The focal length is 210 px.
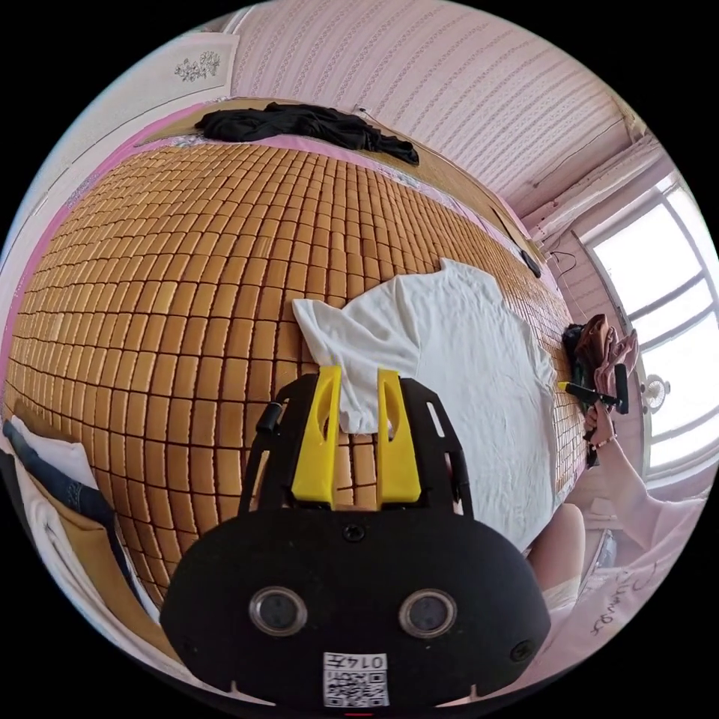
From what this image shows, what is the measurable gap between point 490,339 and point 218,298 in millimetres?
407

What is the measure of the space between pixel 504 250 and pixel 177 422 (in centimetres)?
93.0

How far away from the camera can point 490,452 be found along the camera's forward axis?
0.256 meters

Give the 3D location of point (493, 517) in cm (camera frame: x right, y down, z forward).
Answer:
(19.7, 22.3, 23.0)

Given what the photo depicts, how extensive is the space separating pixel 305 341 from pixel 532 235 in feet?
6.968

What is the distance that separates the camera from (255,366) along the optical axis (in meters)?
0.171

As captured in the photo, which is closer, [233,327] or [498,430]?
[233,327]

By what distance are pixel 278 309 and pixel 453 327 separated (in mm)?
242

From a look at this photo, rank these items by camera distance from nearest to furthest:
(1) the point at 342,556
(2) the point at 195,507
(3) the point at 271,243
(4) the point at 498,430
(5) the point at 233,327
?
(1) the point at 342,556
(2) the point at 195,507
(5) the point at 233,327
(3) the point at 271,243
(4) the point at 498,430

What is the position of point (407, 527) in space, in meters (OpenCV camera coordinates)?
(0.012, 0.043, 0.046)

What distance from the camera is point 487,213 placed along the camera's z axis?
69.5 cm

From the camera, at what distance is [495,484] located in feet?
0.804

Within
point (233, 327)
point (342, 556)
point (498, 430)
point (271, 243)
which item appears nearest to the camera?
point (342, 556)

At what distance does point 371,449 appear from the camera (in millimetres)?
191

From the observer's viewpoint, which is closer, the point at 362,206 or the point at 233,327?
the point at 233,327

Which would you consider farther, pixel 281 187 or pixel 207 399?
pixel 281 187

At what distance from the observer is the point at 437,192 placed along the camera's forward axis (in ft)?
1.688

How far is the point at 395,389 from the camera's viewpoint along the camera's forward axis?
103 mm

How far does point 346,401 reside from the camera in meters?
0.197

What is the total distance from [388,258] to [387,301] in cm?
8.0

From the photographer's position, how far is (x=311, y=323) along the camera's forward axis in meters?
0.197

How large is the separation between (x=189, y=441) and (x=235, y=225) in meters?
0.248

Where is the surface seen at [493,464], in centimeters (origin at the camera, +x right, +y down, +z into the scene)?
(19.0, 14.1, 25.2)
